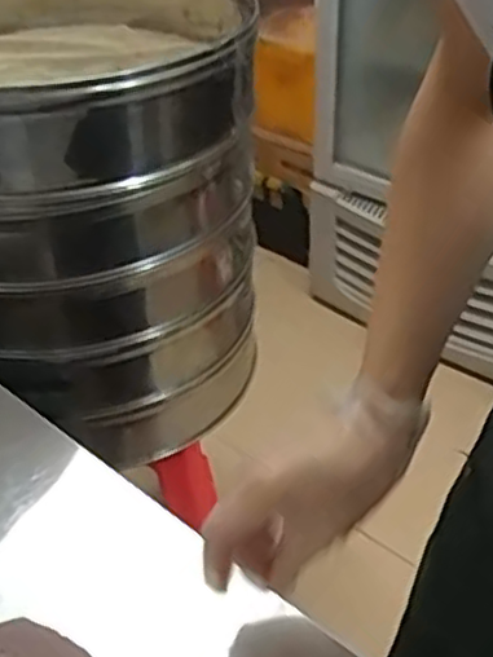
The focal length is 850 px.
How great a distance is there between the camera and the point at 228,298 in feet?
3.558

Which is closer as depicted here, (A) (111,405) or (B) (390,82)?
(A) (111,405)

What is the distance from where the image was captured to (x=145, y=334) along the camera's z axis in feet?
3.311

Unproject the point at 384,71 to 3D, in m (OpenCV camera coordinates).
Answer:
(0.302, -0.565, 1.899)

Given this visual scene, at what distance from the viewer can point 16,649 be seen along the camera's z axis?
0.534 m

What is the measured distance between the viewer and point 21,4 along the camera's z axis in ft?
3.987

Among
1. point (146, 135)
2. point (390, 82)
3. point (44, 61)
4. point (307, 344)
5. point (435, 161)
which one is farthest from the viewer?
point (307, 344)

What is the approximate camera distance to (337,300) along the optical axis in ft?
7.197

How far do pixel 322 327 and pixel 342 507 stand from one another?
5.703 feet

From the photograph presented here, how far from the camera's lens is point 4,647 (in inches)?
21.08

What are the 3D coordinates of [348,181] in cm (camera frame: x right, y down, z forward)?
(22.4, -32.6, 190.6)

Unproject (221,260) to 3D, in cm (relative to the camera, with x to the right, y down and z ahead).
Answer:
(-3.1, -8.4, 105.2)

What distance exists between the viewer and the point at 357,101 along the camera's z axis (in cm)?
187.8

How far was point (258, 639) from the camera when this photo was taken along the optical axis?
1.795ft

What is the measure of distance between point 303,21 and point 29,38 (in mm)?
974

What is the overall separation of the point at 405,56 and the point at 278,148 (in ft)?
1.188

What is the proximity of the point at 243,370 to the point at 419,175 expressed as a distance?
2.376 feet

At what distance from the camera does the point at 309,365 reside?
7.294 feet

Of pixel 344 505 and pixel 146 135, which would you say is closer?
pixel 344 505

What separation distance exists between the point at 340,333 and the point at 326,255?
1.018 feet

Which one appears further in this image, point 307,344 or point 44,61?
point 307,344

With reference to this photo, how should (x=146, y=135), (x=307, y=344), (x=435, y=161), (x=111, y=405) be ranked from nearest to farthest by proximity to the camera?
(x=435, y=161) < (x=146, y=135) < (x=111, y=405) < (x=307, y=344)

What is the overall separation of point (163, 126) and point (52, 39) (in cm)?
38.0
